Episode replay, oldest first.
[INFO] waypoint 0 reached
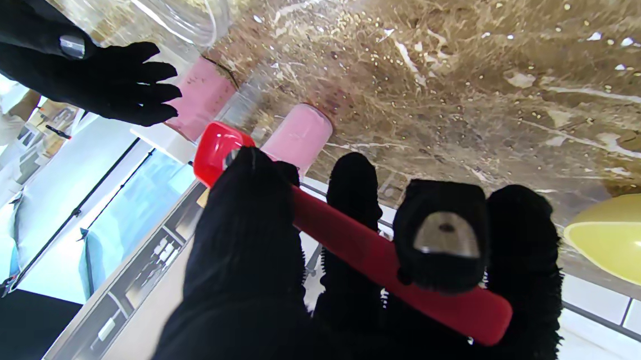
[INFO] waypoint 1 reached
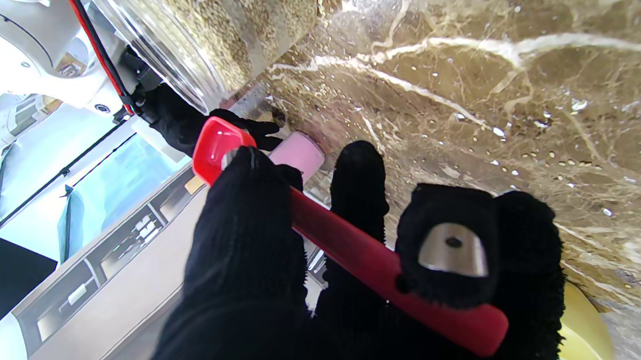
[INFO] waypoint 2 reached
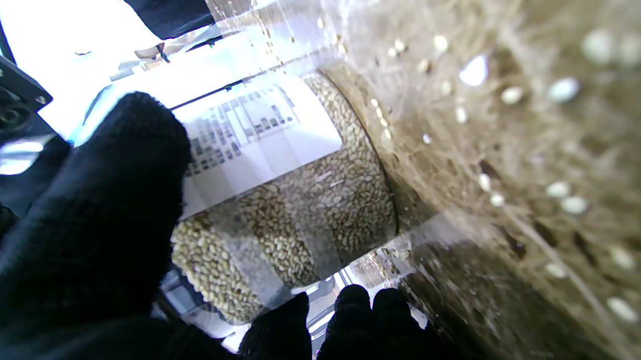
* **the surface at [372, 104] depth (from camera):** 9.0 cm
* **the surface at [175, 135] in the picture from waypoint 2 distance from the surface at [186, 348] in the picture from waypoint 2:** 5.1 cm
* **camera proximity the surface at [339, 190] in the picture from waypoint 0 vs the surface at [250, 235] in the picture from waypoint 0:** the surface at [250, 235] in the picture from waypoint 0
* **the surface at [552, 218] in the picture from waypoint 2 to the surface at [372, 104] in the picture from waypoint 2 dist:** 5.6 cm
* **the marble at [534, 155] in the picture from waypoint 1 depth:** 15.5 cm
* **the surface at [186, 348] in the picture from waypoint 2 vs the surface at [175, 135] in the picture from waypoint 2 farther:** the surface at [175, 135] in the picture from waypoint 2
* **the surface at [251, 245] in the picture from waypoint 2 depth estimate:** 9.0 cm
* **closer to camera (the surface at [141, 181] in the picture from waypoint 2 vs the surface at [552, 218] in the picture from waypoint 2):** the surface at [552, 218] in the picture from waypoint 2
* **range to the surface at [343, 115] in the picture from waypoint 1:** 26.8 cm
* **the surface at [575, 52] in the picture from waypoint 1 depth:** 10.8 cm
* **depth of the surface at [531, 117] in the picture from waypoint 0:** 19.7 cm
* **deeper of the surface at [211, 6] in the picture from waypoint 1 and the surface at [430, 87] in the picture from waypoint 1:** the surface at [430, 87] in the picture from waypoint 1
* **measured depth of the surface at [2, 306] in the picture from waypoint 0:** 230.9 cm
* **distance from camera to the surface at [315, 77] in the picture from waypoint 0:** 30.4 cm
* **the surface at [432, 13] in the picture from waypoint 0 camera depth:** 17.6 cm
